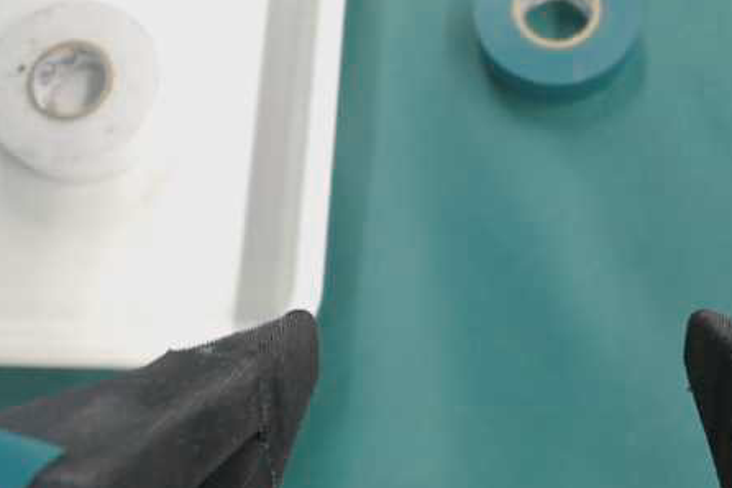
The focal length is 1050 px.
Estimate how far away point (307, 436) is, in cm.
41.7
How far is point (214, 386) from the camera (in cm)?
12.6
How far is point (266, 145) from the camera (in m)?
0.451
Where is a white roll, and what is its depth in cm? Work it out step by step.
Position in the image: (69, 82)
Endpoints: (40, 171), (96, 2)
Span in the image = sqrt((96 - 40)^2 + (171 - 2)^2) = 178 px
Actual span: about 7.8 cm
Depth = focal length * actual span / span in the image = 1050 * 7.8 / 178 = 46.0 cm
